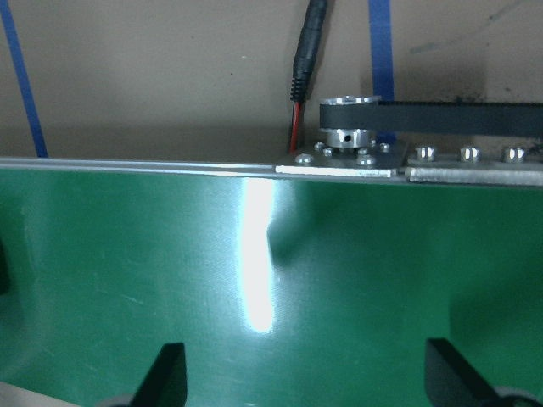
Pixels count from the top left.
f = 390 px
Relative to the spot at pixel (x=455, y=202), the spot at pixel (x=351, y=347) is further back by 32 millimeters.
From the camera, the spot at pixel (x=64, y=91) is more distant than the spot at pixel (x=415, y=87) by 71 millimeters.
The depth at the spot at pixel (x=20, y=253) is 224 millimeters.
When the spot at pixel (x=188, y=39) and the spot at pixel (x=4, y=142) are compared by camera distance, the farther is the spot at pixel (x=4, y=142).
Straight-line distance, the spot at pixel (x=415, y=87) to the spot at pixel (x=351, y=347): 128 millimeters.
